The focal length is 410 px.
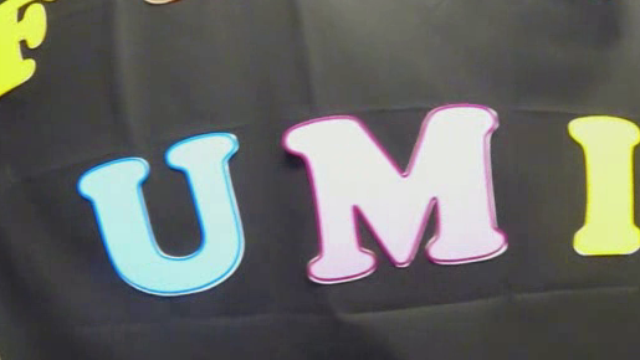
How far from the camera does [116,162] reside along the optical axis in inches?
29.70

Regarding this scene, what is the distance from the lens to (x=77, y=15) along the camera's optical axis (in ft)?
2.486

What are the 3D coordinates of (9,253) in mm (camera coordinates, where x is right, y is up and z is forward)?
(-760, -147, 779)

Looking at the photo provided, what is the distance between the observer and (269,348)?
2.423 ft

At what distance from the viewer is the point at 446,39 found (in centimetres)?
70.6

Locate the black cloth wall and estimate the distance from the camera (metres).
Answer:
(364, 348), 0.722 metres

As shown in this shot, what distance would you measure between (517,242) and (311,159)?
420 millimetres

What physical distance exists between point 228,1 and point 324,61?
24.8 centimetres

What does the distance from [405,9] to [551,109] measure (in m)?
0.341

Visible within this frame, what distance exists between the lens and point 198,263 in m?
0.749

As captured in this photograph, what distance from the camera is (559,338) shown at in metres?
0.685

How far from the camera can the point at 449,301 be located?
0.712m

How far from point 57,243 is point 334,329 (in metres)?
0.648

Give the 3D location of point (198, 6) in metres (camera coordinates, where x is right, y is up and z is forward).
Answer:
(-0.230, 0.422, 0.738)

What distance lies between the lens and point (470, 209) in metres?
0.710
